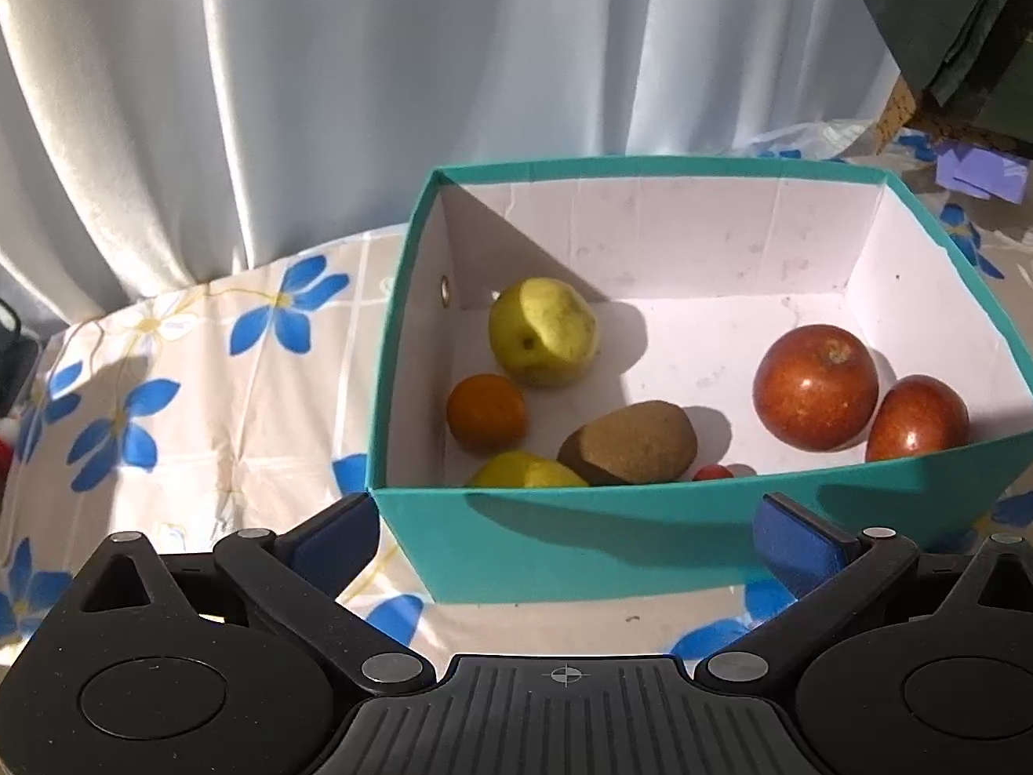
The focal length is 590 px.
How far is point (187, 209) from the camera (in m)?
0.365
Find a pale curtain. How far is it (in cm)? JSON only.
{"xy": [326, 34], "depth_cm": 32.7}
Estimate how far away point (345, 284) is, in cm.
40.8
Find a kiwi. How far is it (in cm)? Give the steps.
Location: (630, 442)
Edge pixels: (560, 448), (697, 439)
Apparent span = √((697 − 560)² + (448 − 439)²) = 137 px
Actual span ≈ 6.7 cm
Distance = focal length × actual span / apparent span = 590 × 6.7 / 137 = 28.9 cm
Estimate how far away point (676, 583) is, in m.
0.241
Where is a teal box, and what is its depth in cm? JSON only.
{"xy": [641, 535], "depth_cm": 19.7}
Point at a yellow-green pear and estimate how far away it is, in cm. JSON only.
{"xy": [540, 331], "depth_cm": 30.1}
